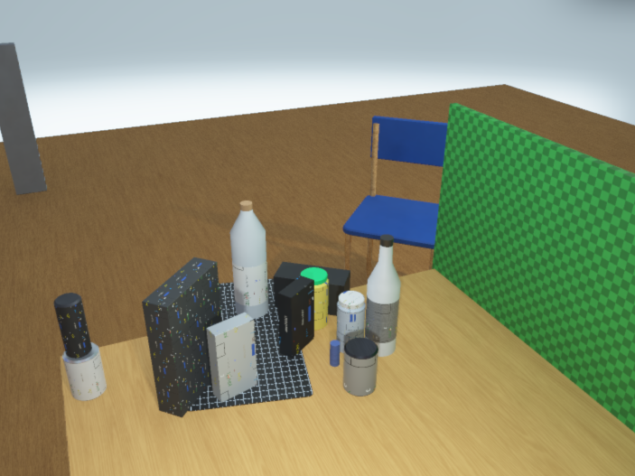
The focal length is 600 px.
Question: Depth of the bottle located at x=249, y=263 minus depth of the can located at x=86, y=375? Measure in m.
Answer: 0.2 metres

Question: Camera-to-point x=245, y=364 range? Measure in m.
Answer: 1.3 metres

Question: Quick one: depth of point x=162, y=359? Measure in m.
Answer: 1.2 metres

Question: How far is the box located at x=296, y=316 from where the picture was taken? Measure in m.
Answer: 1.4 metres

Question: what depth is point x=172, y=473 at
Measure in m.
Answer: 1.1 metres

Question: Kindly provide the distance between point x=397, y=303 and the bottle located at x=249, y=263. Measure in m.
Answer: 0.4 metres

